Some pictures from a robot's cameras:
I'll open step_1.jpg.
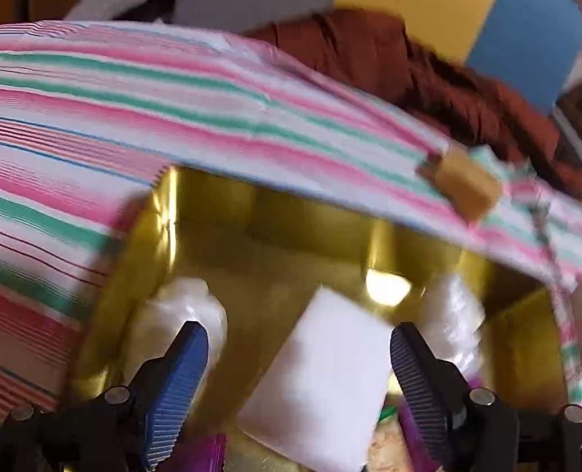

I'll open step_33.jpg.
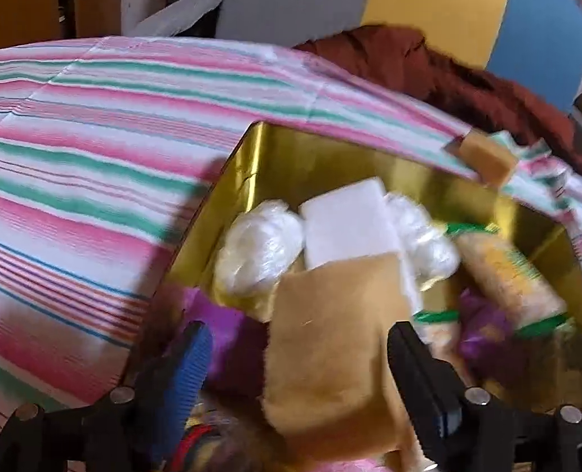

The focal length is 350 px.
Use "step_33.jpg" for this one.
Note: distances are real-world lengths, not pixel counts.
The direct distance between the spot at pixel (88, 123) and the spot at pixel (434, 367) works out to 33.6 centimeters.
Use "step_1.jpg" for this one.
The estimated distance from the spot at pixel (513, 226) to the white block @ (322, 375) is 28.6 centimeters.
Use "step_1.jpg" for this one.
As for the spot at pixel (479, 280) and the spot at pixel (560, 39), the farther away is the spot at pixel (560, 39).
